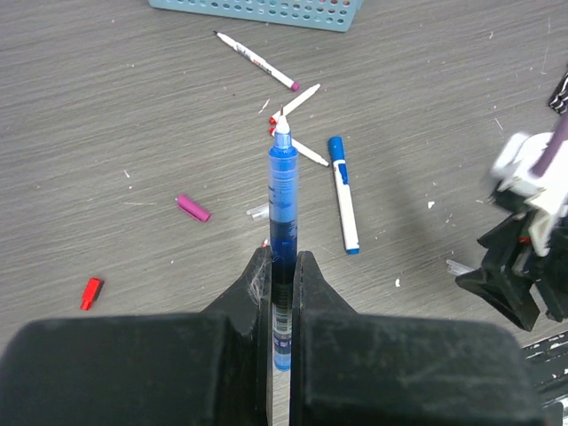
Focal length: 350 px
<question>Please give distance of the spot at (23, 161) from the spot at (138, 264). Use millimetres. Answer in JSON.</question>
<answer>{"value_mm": 187}</answer>
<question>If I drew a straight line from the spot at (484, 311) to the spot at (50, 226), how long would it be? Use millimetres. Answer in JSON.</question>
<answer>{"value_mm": 510}</answer>
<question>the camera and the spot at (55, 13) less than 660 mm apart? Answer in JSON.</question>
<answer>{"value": true}</answer>
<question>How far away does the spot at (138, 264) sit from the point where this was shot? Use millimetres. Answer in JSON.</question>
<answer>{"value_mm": 388}</answer>
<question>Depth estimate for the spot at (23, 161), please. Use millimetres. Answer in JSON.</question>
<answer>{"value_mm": 404}</answer>
